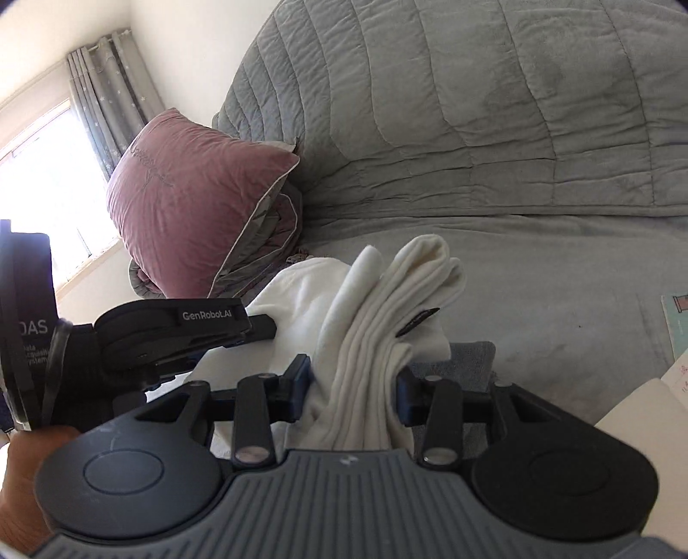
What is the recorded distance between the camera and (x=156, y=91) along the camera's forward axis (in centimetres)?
179.6

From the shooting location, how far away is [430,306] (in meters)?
0.138

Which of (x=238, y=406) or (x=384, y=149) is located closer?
(x=238, y=406)

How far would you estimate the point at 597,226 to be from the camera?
0.282 meters

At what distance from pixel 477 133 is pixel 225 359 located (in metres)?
0.421

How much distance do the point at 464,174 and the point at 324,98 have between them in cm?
37.1

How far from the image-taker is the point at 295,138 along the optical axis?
773 millimetres

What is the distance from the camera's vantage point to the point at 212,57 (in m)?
1.061

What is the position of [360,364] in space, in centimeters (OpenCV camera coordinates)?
(0.5, 3.2, 12.5)

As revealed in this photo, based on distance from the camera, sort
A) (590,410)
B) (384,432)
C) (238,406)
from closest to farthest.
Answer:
(238,406) → (384,432) → (590,410)

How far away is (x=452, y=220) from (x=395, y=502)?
1.559ft

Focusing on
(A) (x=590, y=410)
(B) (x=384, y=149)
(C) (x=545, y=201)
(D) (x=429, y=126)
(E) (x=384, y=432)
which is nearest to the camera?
(E) (x=384, y=432)

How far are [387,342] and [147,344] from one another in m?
0.109

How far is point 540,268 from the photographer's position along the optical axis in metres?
0.298

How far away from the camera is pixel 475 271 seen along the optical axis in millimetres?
354

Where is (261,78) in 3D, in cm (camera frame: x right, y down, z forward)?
(-26.4, -63.8, 81.0)

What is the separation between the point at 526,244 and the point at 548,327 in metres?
0.142

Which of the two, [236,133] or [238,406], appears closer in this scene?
[238,406]

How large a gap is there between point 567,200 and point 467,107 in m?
0.185

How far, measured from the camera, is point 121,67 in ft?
5.142

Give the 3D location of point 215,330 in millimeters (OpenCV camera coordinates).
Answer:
(-68, 24, 155)

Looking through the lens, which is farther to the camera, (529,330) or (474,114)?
(474,114)

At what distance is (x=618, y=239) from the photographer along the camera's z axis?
0.826ft
